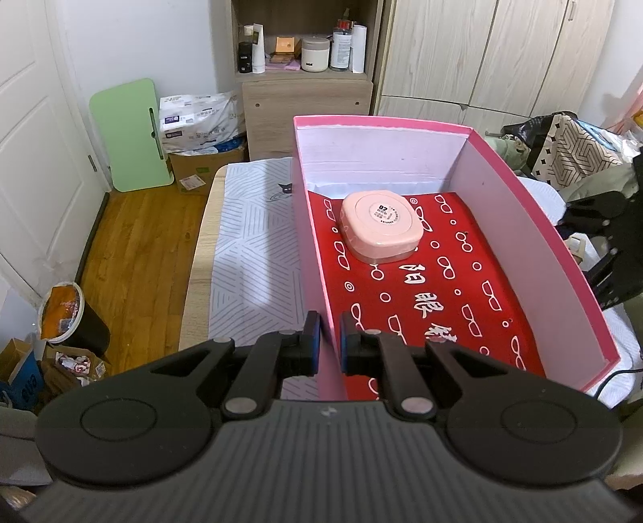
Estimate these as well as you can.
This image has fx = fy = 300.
[INFO] the spot at (363, 167) distance from lens: 0.312 metres
[INFO] distance the spot at (133, 224) to the spot at (363, 167): 1.309 metres
[INFO] the spot at (394, 320) observed depth: 0.230 metres
[INFO] nearest pick (the spot at (455, 56), the spot at (143, 467)): The spot at (143, 467)
[INFO] spatial distance the spot at (77, 148) to the spot at (394, 320): 1.544 metres
[INFO] the spot at (133, 224) depth from viewpoint: 1.207 metres
[INFO] which nearer the spot at (453, 335) vs the spot at (77, 148): The spot at (453, 335)
[INFO] the spot at (143, 467) to the spot at (453, 335) straight line: 0.238 metres
